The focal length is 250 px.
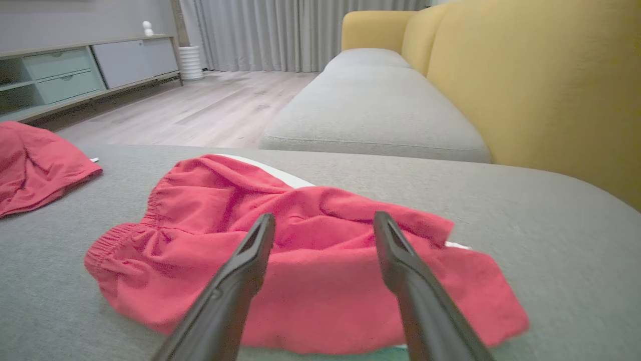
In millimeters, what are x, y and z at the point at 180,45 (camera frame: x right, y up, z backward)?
(-1653, 1824, -2831)

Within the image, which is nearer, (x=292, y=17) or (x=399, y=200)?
(x=399, y=200)

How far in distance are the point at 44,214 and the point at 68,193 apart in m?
0.042

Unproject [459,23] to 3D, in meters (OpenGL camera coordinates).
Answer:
(0.541, 0.692, -0.935)

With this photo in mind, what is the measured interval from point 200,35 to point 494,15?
3844 millimetres

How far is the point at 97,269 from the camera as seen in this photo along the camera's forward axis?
17.1cm

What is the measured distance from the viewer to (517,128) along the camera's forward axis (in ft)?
1.651

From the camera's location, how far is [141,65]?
2.150m

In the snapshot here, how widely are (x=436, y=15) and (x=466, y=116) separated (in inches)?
37.36

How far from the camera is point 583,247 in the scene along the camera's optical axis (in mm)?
231

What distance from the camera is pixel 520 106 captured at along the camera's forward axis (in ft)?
1.629

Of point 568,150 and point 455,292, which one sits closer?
point 455,292

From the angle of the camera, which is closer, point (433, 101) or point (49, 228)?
point (49, 228)

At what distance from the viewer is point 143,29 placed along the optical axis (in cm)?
240.2

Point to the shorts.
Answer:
(310, 261)

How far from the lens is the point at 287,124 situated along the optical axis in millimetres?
613

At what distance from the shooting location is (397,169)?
35.9 cm

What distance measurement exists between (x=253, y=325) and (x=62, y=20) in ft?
9.598
